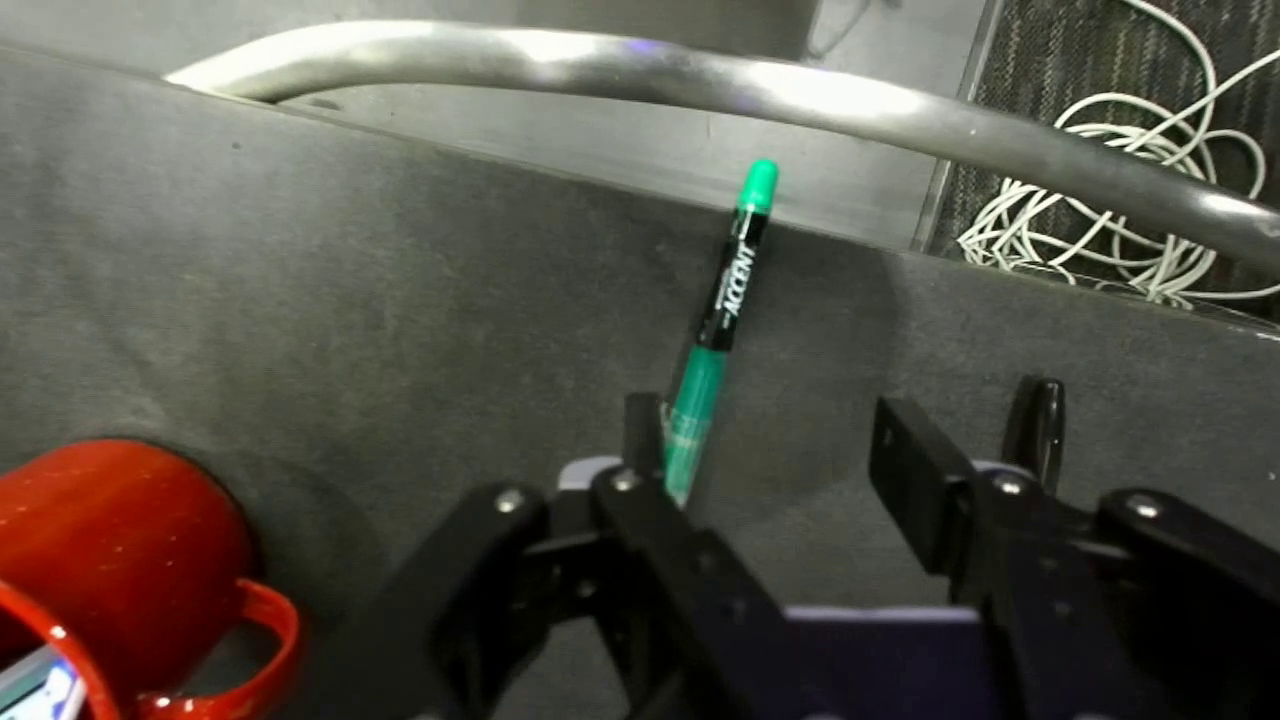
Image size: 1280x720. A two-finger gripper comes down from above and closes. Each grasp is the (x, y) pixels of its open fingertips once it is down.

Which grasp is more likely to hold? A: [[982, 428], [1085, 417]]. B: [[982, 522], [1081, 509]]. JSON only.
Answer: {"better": "A", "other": "misses"}

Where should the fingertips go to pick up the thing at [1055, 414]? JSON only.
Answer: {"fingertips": [[983, 422], [1085, 420]]}

